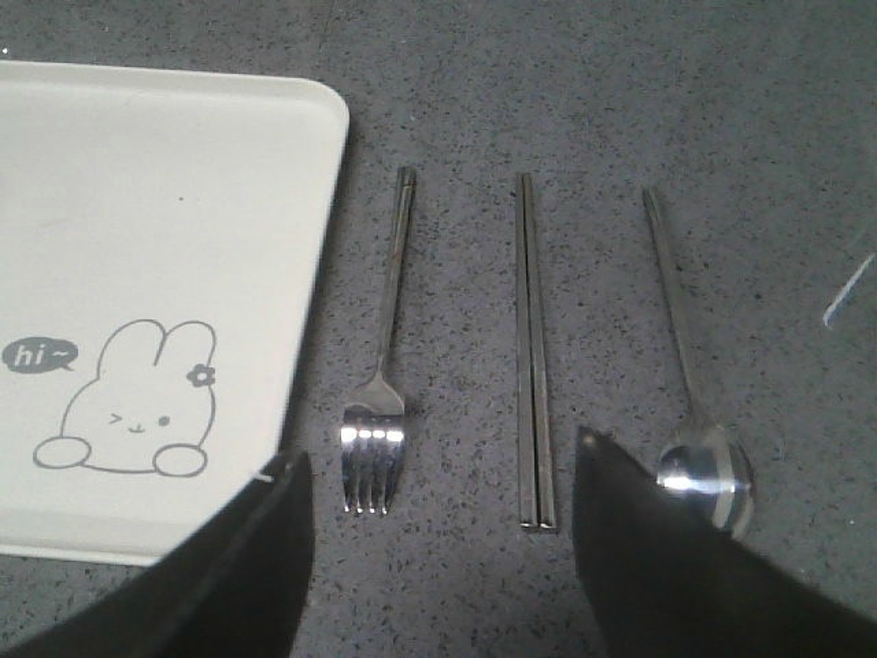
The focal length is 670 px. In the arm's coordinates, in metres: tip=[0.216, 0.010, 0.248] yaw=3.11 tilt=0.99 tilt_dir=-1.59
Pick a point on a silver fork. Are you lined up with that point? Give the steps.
Silver fork: at (373, 431)
Spot straight below the gripper: (464, 654)
Error right in the picture: about -0.034 m
Error up in the picture: about 0.081 m
Picture right, in the arm's axes = (cos(yaw), sin(yaw)) = (cos(3.11), sin(3.11)) = (-1.000, 0.032)
Picture up, in the arm's axes = (-sin(yaw), cos(yaw)) = (-0.032, -1.000)
Move = error right * picture right + error up * picture up = -0.034 * (-1.000, 0.032) + 0.081 * (-0.032, -1.000) = (0.031, -0.082) m
Target = tip + move = (0.216, 0.010) + (0.031, -0.082) = (0.247, -0.072) m
Length of the move = sqrt(0.031^2 + (-0.082)^2) = 0.088 m
Lined up (within 0.02 m)? 0.088 >= 0.02, so no
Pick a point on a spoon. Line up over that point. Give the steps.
Spoon: at (705, 469)
Spot straight below the gripper: (464, 654)
Error right in the picture: about 0.097 m
Error up in the picture: about 0.064 m
Picture right, in the arm's axes = (cos(yaw), sin(yaw)) = (cos(3.11), sin(3.11)) = (-1.000, 0.032)
Picture up, in the arm's axes = (-sin(yaw), cos(yaw)) = (-0.032, -1.000)
Move = error right * picture right + error up * picture up = 0.097 * (-1.000, 0.032) + 0.064 * (-0.032, -1.000) = (-0.099, -0.061) m
Target = tip + move = (0.216, 0.010) + (-0.099, -0.061) = (0.117, -0.051) m
Length of the move = sqrt((-0.099)^2 + (-0.061)^2) = 0.116 m
Lined up already (within 0.02 m)? 0.116 >= 0.02, so no
